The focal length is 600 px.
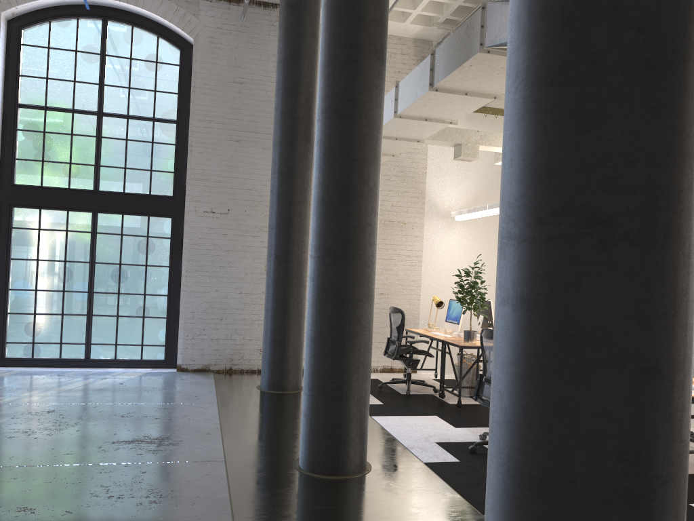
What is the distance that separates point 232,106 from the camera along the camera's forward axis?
870cm

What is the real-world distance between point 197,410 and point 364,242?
2.97 meters

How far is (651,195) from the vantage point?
1.47 metres

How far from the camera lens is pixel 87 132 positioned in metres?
8.53

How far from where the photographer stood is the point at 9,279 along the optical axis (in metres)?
8.27

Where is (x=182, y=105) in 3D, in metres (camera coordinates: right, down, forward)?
(-2.40, -2.40, 8.78)

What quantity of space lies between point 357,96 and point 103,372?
5.68 metres

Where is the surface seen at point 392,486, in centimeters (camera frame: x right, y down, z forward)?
(32, 155, 431)

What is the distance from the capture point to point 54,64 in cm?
843

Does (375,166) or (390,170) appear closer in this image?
(375,166)

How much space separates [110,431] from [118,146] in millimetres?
4721

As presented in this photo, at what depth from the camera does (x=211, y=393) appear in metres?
7.20

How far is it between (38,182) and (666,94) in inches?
339

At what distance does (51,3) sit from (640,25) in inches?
348

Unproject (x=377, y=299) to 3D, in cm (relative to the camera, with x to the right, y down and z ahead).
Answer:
(46, 46, 924)

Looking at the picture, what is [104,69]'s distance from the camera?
337 inches

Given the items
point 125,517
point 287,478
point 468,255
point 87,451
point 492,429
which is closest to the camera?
point 492,429

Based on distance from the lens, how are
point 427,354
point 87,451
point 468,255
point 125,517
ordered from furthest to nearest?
point 468,255 > point 427,354 > point 87,451 > point 125,517

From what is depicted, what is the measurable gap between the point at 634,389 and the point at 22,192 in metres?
8.67

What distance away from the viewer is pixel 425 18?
29.2ft

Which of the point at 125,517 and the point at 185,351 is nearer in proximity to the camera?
the point at 125,517

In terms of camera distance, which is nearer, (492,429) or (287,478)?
(492,429)

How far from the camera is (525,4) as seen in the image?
5.40 ft
